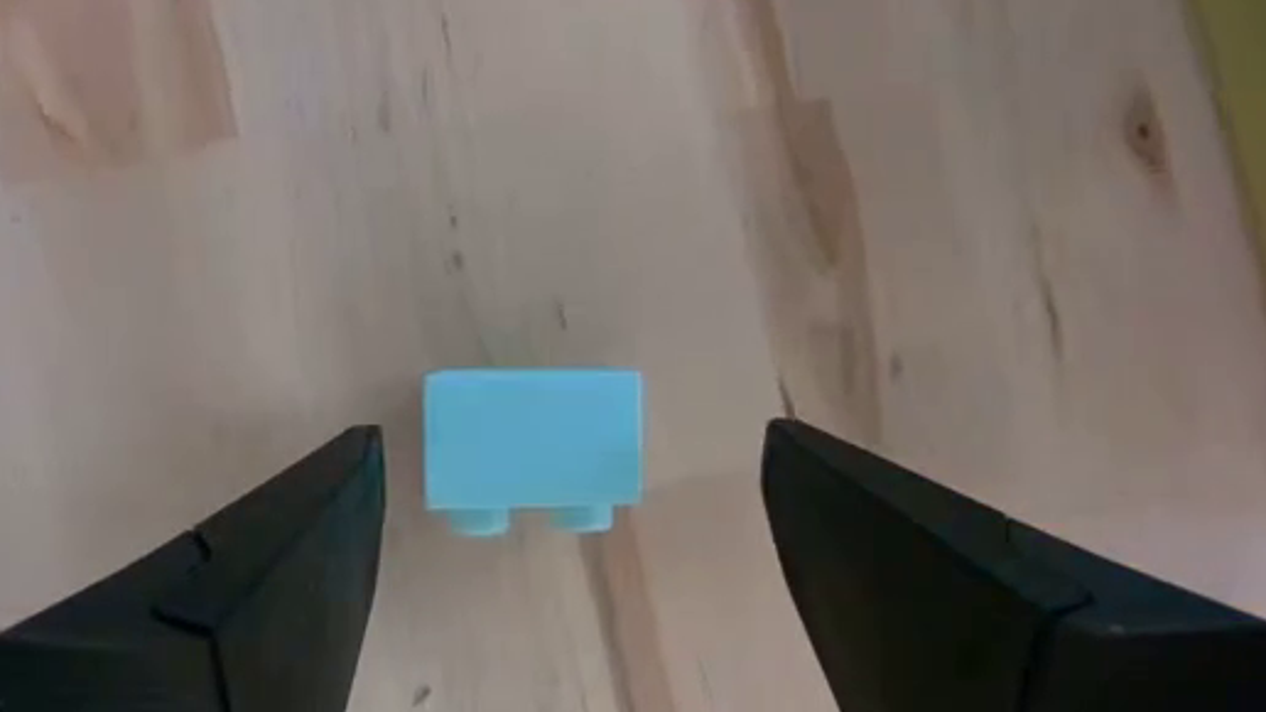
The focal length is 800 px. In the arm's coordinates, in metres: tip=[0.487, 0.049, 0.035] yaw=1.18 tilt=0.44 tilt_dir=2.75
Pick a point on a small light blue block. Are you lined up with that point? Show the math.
Small light blue block: pixel (531, 450)
Spot straight below the gripper: (587, 462)
Gap right in the picture: about -0.008 m
Gap up in the picture: about 0.002 m
Picture right, in the arm's axes = (cos(yaw), sin(yaw)) = (cos(1.18), sin(1.18)) = (0.381, 0.925)
Picture up, in the arm's axes = (-sin(yaw), cos(yaw)) = (-0.925, 0.381)
Move = gap right * picture right + gap up * picture up = -0.008 * (0.381, 0.925) + 0.002 * (-0.925, 0.381) = (-0.005, -0.007) m
Target = tip + move = (0.487, 0.049) + (-0.005, -0.007) = (0.482, 0.042) m
Length of the move = sqrt((-0.005)^2 + (-0.007)^2) = 0.009 m
Lined up (within 0.02 m)? 0.009 < 0.02, so yes
